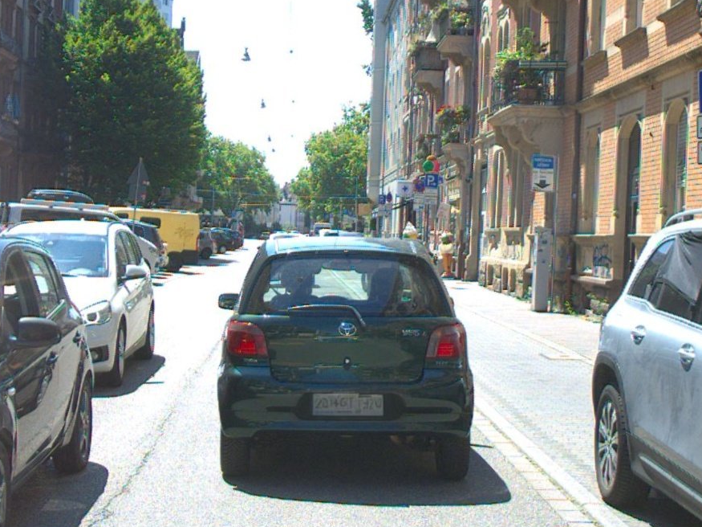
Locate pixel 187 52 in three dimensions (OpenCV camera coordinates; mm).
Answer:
(-9594, -11747, 75304)

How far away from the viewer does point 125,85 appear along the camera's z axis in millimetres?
60581

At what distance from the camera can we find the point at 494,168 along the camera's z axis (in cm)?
3960

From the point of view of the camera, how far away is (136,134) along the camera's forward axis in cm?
6253

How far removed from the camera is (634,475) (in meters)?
7.77

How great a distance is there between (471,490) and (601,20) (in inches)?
808

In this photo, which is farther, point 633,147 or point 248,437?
point 633,147

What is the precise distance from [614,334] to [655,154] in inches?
574

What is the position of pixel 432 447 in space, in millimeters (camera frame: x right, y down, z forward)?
(502, 1086, 8083)

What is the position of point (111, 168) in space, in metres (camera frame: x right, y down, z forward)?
(-11.78, -4.47, 63.21)

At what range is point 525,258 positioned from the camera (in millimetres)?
32919

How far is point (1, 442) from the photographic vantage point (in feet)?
19.5

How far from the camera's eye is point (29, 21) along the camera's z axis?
65116 millimetres

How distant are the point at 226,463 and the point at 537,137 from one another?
70.9 feet

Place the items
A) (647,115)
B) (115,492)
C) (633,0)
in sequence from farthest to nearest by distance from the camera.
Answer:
1. (633,0)
2. (647,115)
3. (115,492)

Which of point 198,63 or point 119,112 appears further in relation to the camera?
point 198,63

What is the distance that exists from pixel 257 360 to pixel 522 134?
930 inches

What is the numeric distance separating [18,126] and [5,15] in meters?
6.06

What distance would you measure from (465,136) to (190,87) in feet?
69.8

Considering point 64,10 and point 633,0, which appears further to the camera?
point 64,10

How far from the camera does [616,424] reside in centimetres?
778

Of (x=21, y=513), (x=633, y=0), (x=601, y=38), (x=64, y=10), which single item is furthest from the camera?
(x=64, y=10)

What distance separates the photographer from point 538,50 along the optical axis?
29070mm
